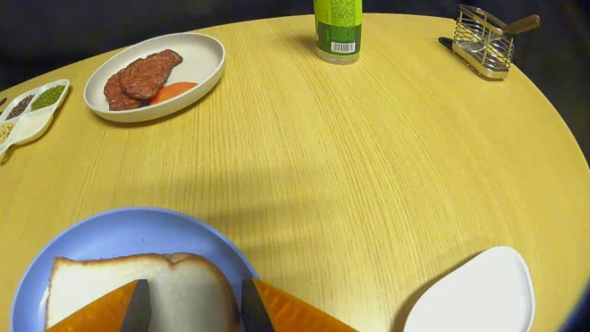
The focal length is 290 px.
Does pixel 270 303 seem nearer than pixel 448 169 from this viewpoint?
Yes

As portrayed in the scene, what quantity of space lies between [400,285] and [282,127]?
206 millimetres

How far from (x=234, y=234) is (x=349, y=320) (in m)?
0.118

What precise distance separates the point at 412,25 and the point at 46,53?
0.758m

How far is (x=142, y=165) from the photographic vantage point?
0.266 meters

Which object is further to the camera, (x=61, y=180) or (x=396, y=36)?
(x=396, y=36)

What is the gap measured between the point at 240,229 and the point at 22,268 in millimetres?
218

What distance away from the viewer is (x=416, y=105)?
12.77 inches

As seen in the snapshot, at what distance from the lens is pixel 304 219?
234 millimetres

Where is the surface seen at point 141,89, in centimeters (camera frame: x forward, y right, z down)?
(31.2, -18.1, -11.2)

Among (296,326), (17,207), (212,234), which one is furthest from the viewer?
(17,207)

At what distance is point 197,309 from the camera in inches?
5.53

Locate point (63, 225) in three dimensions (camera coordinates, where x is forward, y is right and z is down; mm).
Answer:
(209, -214, 67)

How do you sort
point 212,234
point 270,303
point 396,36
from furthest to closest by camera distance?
point 396,36
point 212,234
point 270,303

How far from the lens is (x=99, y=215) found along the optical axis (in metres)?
0.185

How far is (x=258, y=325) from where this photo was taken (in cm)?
10.8

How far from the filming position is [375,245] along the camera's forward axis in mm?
218

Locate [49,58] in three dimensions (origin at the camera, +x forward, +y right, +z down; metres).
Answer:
(0.429, -0.504, -0.285)

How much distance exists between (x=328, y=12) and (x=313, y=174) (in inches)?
9.21

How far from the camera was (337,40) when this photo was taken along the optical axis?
13.86 inches

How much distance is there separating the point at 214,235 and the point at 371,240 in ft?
0.400

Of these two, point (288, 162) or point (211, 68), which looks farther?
point (211, 68)

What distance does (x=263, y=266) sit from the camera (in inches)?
8.13
